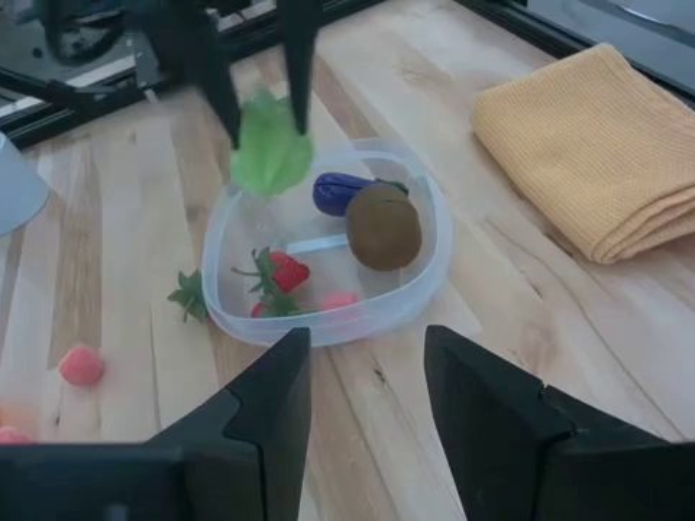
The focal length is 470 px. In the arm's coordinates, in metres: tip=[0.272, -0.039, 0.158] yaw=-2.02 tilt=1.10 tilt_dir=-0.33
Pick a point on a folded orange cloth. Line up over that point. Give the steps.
Folded orange cloth: at (627, 145)
Spot straight below the gripper: below the picture
Error right in the picture ≈ 0.179 m
Error up in the picture ≈ 0.228 m
Picture right, in the arm's axes = (cos(yaw), sin(yaw)) = (cos(-2.02), sin(-2.02)) = (-0.434, -0.901)
Picture up, in the arm's axes = (-sin(yaw), cos(yaw)) = (0.901, -0.434)
Move = error right · picture right + error up · picture up = 0.179 · (-0.434, -0.901) + 0.228 · (0.901, -0.434) = (0.128, -0.260) m
Goal = tip + move = (0.272, -0.039) + (0.128, -0.260) = (0.400, -0.299) m
Distance to move = √(0.128² + (-0.260)²) = 0.290 m
Lined up already (within 0.02 m)? 0.290 ≥ 0.02, so no
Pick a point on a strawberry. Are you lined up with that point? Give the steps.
Strawberry: at (190, 294)
Spot straight below the gripper: below the picture
Error right in the picture ≈ -0.148 m
Error up in the picture ≈ 0.156 m
Picture right, in the arm's axes = (cos(yaw), sin(yaw)) = (cos(-2.02), sin(-2.02)) = (-0.434, -0.901)
Picture up, in the arm's axes = (-sin(yaw), cos(yaw)) = (0.901, -0.434)
Move = error right · picture right + error up · picture up = -0.148 · (-0.434, -0.901) + 0.156 · (0.901, -0.434) = (0.205, 0.066) m
Goal = tip + move = (0.272, -0.039) + (0.205, 0.066) = (0.477, 0.027) m
Distance to move = √(0.205² + 0.066²) = 0.215 m
Lined up (within 0.02 m)? 0.215 ≥ 0.02, so no
